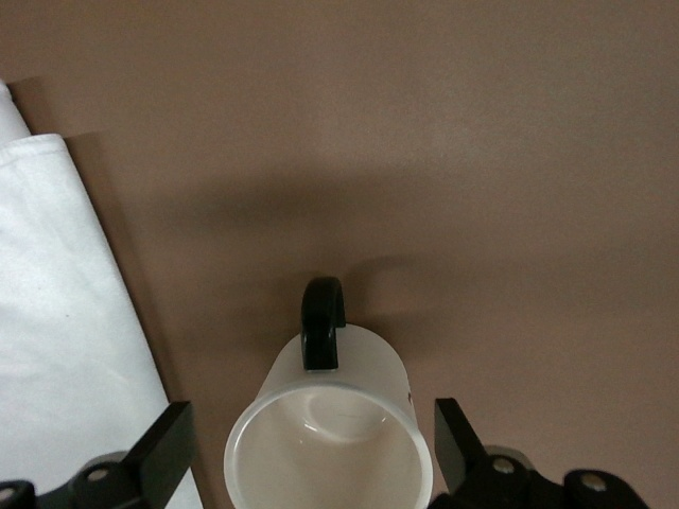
Operator: Can you tell how far the mug at pixel (x=350, y=371) is from the camera? [cm] A rough figure will do. Number only.
Robot: 19
Operator: At what distance from the camera does the spot at (x=249, y=409) appear? [cm] A rough figure will do. Number only.
Robot: 18
Operator: What's the spatial distance between the spot at (x=628, y=255) and the mug at pixel (x=350, y=371)? [cm] A rough figure will do. Number only.
Robot: 18
Operator: What's the 3D distance the spot at (x=499, y=442) to the spot at (x=59, y=240)? [cm] A rough figure will do. Number only.
Robot: 31
Operator: Which is the far one, the spot at (x=59, y=240) or the spot at (x=121, y=471)?
Robot: spot at (x=59, y=240)
Operator: What's the camera's distance to the spot at (x=164, y=191)? [cm] A rough figure will do. Number only.
Robot: 25
Operator: Need depth of the spot at (x=499, y=442) from the camera. [cm] A rough figure will do. Number only.
Robot: 27
